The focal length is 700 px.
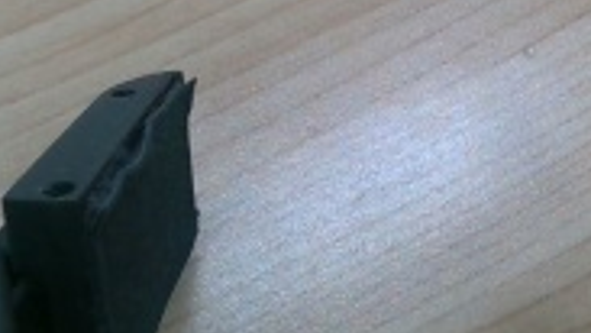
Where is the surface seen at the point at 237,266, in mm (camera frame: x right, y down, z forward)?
(-9, 16, 113)

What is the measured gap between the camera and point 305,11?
0.455ft

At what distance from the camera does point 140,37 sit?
0.132 m

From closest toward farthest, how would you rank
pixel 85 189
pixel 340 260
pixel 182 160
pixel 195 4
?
pixel 85 189, pixel 182 160, pixel 340 260, pixel 195 4

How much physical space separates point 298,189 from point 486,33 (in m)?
0.054

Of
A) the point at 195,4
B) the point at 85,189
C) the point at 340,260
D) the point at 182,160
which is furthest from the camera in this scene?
the point at 195,4

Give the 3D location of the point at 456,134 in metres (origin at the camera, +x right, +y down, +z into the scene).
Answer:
(0.030, -0.006, 0.129)

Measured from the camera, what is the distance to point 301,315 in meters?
0.111

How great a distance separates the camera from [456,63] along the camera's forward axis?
5.37 inches

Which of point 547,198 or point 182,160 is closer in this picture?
point 182,160

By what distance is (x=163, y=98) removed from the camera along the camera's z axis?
8.9 cm

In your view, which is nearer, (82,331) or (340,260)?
(82,331)

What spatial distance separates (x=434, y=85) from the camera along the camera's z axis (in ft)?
0.438

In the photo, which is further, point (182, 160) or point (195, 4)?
point (195, 4)

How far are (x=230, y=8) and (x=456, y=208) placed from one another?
58mm

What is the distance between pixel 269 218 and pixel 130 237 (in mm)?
42

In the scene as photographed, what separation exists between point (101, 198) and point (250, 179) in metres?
0.050

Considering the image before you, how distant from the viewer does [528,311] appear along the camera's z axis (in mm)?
114

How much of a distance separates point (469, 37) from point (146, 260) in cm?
8.6

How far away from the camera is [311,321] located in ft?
0.362

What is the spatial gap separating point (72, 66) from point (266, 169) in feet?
0.129

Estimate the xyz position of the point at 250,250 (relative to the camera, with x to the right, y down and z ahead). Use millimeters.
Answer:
(-7, 13, 115)

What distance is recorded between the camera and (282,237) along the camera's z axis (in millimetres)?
116
